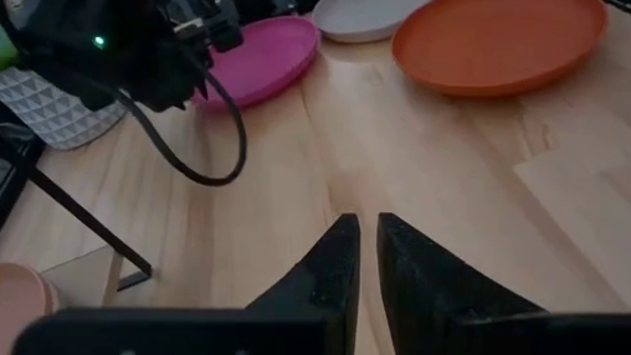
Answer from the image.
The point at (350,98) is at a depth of 43.7 centimetres.
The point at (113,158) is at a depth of 52.2 centimetres.
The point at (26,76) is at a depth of 49.9 centimetres.
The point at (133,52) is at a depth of 36.2 centimetres.
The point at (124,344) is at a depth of 3.6 centimetres.
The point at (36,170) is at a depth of 27.5 centimetres.
